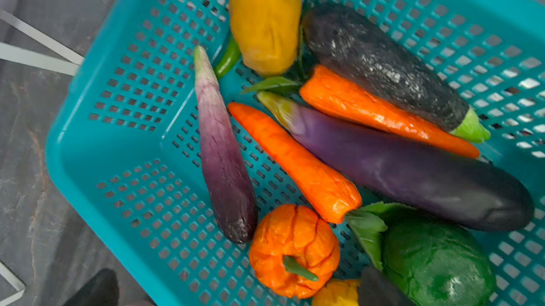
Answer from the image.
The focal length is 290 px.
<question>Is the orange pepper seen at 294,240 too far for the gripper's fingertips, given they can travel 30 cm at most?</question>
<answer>Nope.</answer>
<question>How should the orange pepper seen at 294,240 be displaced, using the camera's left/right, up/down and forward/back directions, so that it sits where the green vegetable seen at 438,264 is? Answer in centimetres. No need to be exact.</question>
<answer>Right by 9 cm, then down by 1 cm, then back by 3 cm.</answer>
